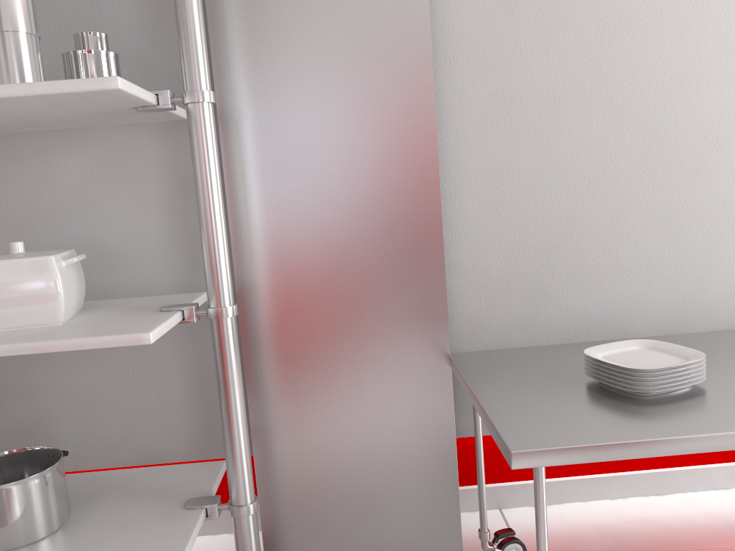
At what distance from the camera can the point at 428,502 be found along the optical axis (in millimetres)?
1909

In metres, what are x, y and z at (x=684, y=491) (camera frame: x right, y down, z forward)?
(1.15, 0.79, 2.31)

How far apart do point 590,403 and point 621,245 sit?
69 centimetres

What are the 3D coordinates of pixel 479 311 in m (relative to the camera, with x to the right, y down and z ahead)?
(0.33, 0.11, 1.91)

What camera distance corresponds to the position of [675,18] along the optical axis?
1815 mm

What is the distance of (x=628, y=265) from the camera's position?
1.91 metres

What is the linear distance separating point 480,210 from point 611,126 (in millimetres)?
449

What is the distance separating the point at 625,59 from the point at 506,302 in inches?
30.6

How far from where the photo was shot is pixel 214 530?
7.45 ft

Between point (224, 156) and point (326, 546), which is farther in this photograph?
point (326, 546)

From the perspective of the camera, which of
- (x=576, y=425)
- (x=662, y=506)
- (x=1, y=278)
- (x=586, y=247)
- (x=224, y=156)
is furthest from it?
(x=662, y=506)

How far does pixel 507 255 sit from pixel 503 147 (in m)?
0.32

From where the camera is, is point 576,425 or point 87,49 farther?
point 87,49

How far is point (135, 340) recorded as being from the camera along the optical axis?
1.30m

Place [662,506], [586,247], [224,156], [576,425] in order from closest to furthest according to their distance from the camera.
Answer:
[576,425] < [224,156] < [586,247] < [662,506]

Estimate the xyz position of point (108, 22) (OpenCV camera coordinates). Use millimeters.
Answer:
(-719, -702, 1765)

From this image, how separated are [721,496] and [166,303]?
2016mm

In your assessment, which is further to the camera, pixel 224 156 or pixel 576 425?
pixel 224 156

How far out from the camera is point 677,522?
212 cm

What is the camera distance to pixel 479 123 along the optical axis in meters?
1.84

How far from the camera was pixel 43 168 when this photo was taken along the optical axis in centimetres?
181

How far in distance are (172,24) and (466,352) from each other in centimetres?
125

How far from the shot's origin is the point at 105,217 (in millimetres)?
1835
